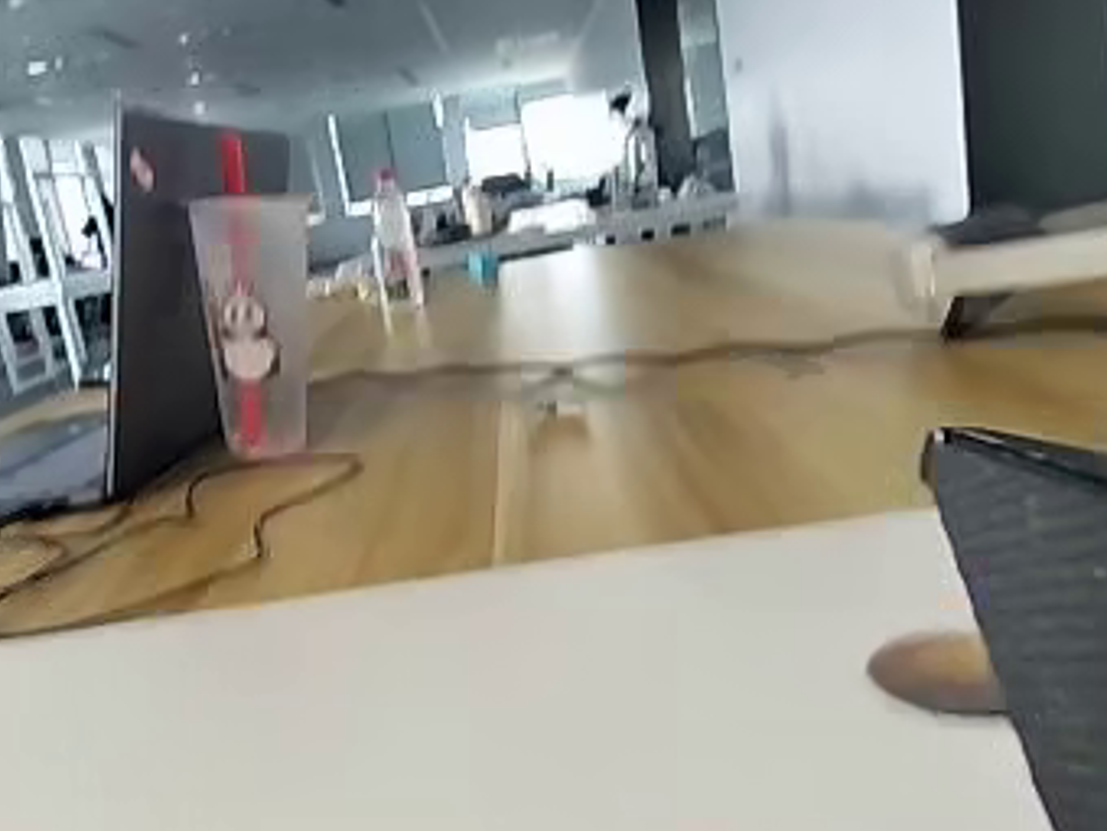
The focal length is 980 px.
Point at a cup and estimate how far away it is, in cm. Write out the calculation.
Location: (249, 242)
Edge pixels: (249, 197), (249, 457)
Apparent span = 457 - 197 = 260 px
Actual span: about 16.5 cm
Depth = focal length * actual span / apparent span = 980 * 16.5 / 260 = 62.2 cm
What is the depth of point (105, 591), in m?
0.47
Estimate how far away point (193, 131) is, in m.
0.60
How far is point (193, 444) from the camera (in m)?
0.66
